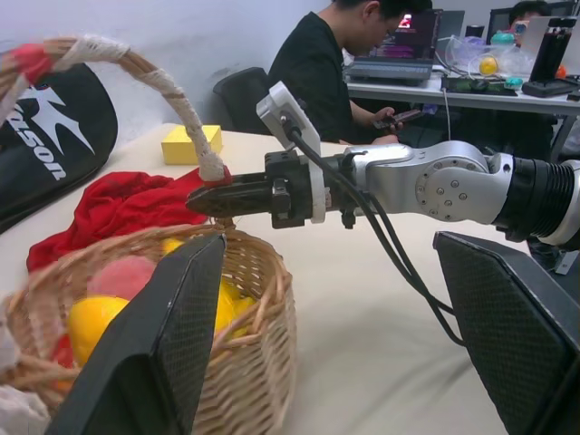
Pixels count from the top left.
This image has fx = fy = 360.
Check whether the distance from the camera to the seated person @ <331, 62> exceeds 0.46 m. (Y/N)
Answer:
Y
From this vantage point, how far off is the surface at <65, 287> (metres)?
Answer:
0.274 m
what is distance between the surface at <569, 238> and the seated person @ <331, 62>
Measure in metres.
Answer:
0.830 m
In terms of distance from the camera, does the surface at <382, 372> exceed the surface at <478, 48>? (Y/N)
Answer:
N
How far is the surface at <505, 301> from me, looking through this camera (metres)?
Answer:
0.070 m
